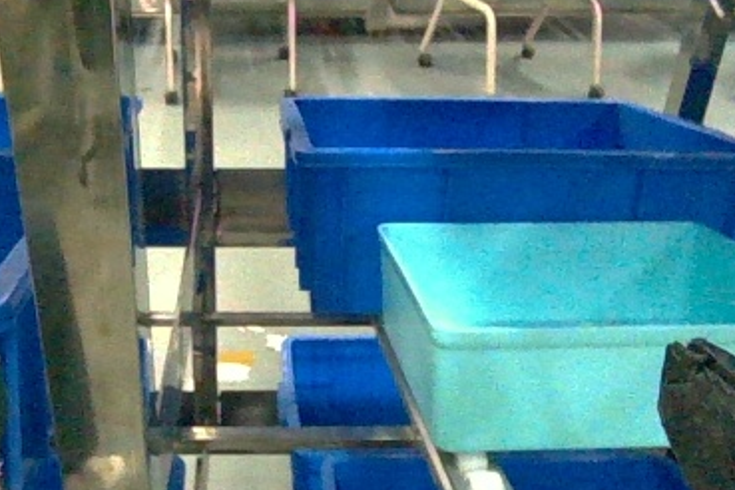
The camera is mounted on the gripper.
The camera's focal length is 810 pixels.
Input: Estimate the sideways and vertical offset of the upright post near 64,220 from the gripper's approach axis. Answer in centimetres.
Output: Left by 7.6 centimetres, then down by 7.6 centimetres
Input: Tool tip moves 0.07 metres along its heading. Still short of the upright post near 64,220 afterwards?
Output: Yep
